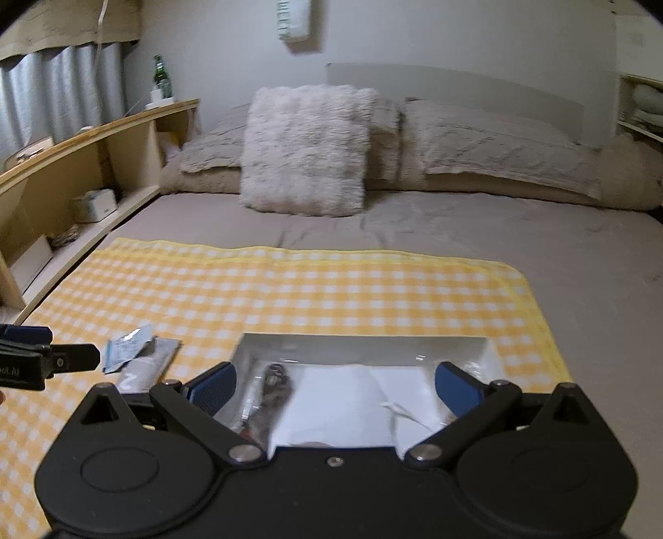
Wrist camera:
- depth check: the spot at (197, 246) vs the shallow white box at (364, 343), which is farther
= spot at (197, 246)
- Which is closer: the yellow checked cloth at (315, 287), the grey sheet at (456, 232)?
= yellow checked cloth
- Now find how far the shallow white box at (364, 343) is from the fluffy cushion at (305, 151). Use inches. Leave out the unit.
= 21.3
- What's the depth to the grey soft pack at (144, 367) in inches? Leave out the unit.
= 14.1
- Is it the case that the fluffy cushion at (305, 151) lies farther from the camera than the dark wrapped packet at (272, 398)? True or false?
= True.
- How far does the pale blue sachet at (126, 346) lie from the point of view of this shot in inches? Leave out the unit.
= 15.2
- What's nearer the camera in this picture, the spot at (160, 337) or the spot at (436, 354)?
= spot at (436, 354)
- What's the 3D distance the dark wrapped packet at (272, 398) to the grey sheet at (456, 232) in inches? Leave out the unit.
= 21.5
